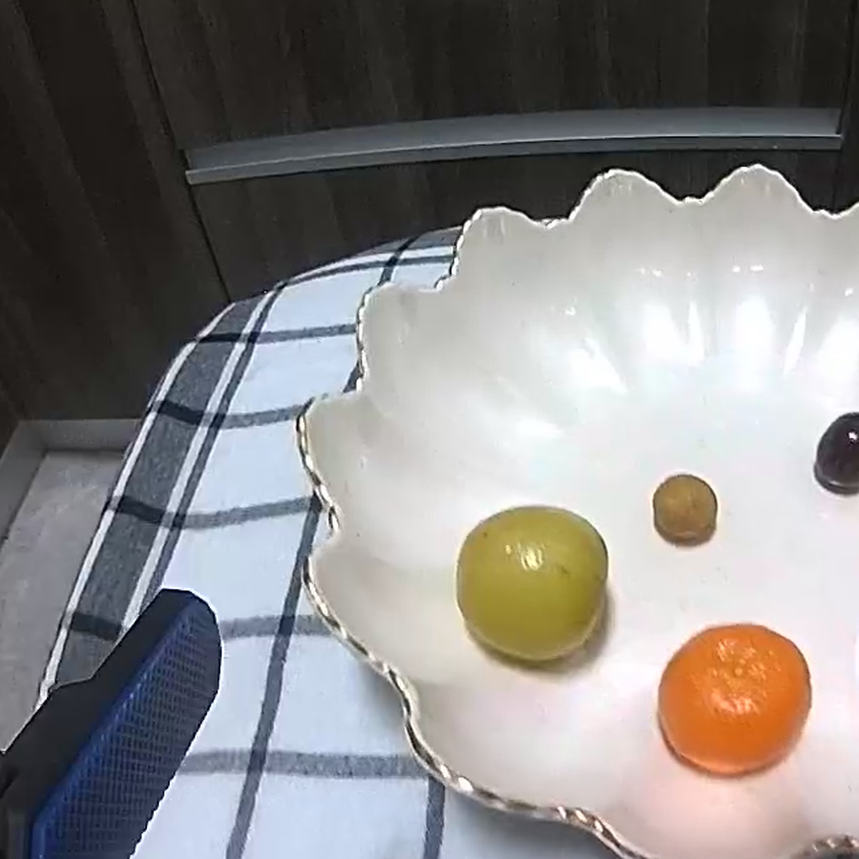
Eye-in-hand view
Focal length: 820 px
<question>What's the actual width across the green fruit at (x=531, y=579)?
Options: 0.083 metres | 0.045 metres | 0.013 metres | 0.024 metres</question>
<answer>0.045 metres</answer>
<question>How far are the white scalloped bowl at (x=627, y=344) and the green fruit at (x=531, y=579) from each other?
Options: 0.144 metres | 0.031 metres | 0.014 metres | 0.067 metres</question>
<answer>0.144 metres</answer>
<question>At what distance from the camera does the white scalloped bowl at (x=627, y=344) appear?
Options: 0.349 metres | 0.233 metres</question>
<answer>0.349 metres</answer>
